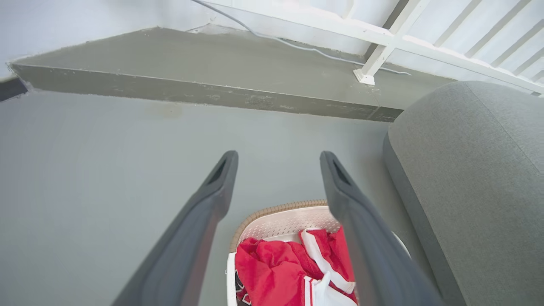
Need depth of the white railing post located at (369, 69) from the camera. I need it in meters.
It's 0.745 m away.
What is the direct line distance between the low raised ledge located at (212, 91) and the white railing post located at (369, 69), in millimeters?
Somewhere around 563 mm.
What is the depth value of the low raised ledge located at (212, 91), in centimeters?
The depth is 56.5 cm.
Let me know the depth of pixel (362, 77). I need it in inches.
30.2 in or so.
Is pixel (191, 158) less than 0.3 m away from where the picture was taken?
No
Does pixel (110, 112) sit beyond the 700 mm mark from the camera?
No
